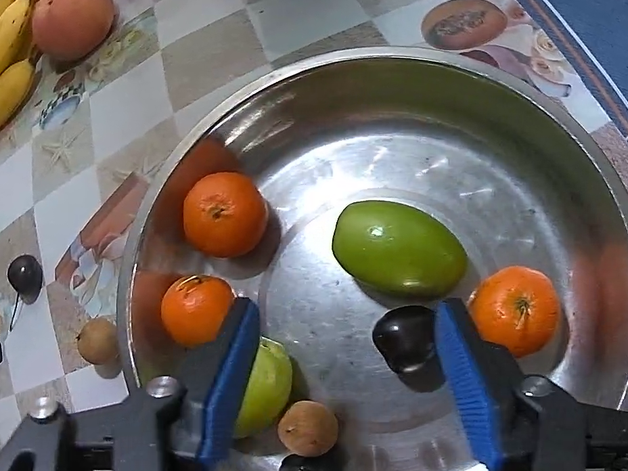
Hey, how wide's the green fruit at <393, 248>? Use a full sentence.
The green fruit at <393, 248> is roughly 1.4 inches across.
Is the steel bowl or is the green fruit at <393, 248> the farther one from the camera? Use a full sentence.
Between the steel bowl and the green fruit at <393, 248>, the one lying at greater depth is the steel bowl.
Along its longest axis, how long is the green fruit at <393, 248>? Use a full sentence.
A ruler laid along the green fruit at <393, 248> would read about 2.2 inches.
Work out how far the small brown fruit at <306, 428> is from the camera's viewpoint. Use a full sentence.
The distance between the lens and the small brown fruit at <306, 428> is 5.9 inches.
